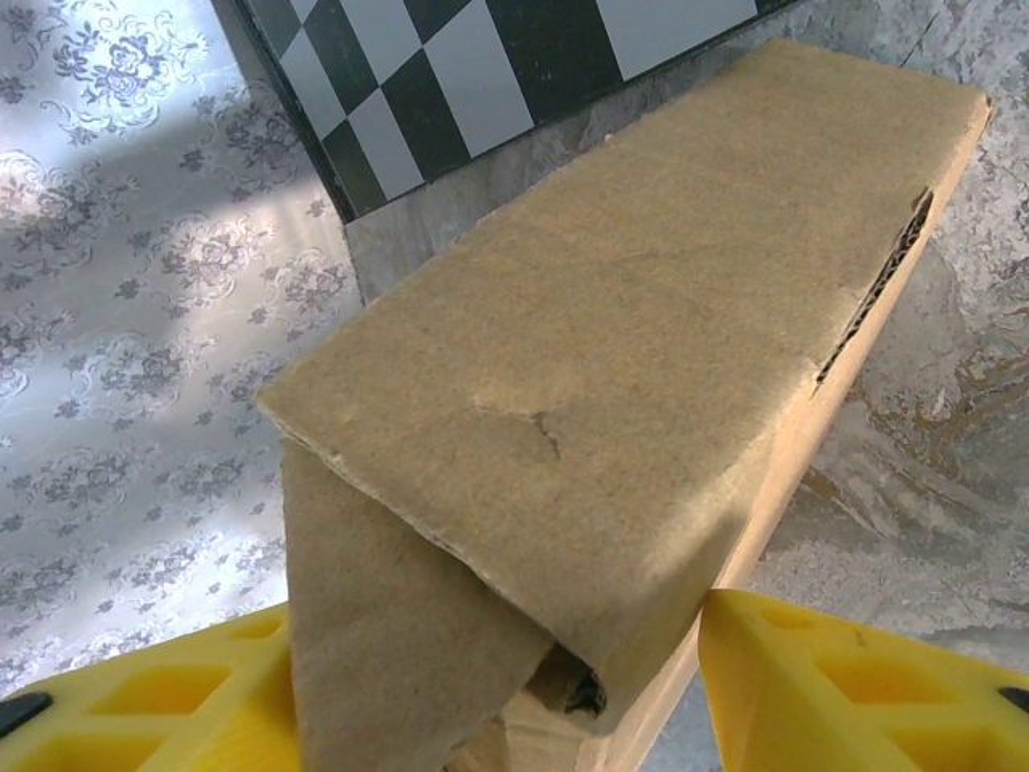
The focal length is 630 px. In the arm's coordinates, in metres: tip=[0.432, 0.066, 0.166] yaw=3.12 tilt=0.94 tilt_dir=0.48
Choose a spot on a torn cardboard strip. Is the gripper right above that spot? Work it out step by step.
Torn cardboard strip: pixel (534, 454)
Spot straight below the gripper: (972, 239)
Offset right in the picture: about -0.003 m
Offset up in the picture: about 0.036 m (measured parallel to the ground, though from here the point appears below the landing spot)
Picture right, in the arm's axes = (cos(yaw), sin(yaw)) = (cos(3.12), sin(3.12)) = (-1.000, 0.022)
Picture up, in the arm's axes = (-sin(yaw), cos(yaw)) = (-0.022, -1.000)
Move = offset right * picture right + offset up * picture up = -0.003 * (-1.000, 0.022) + 0.036 * (-0.022, -1.000) = (0.002, -0.036) m
Goal = tip + move = (0.432, 0.066) + (0.002, -0.036) = (0.434, 0.030) m
Length of the move = sqrt(0.002^2 + (-0.036)^2) = 0.036 m
Lined up (within 0.02 m)? 0.036 >= 0.02, so no
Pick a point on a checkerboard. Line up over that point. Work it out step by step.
Checkerboard: pixel (409, 87)
Spot straight below the gripper: (972, 239)
Offset right in the picture: about -0.182 m
Offset up in the picture: about -0.005 m (measured parallel to the ground, though from here the point appears above the landing spot)
Picture right, in the arm's axes = (cos(yaw), sin(yaw)) = (cos(3.12), sin(3.12)) = (-1.000, 0.022)
Picture up, in the arm's axes = (-sin(yaw), cos(yaw)) = (-0.022, -1.000)
Move = offset right * picture right + offset up * picture up = -0.182 * (-1.000, 0.022) + (-0.005) * (-0.022, -1.000) = (0.182, 0.001) m
Goal = tip + move = (0.432, 0.066) + (0.182, 0.001) = (0.614, 0.067) m
Length of the move = sqrt(0.182^2 + 0.001^2) = 0.182 m
Already lined up (within 0.02 m)? 0.182 >= 0.02, so no
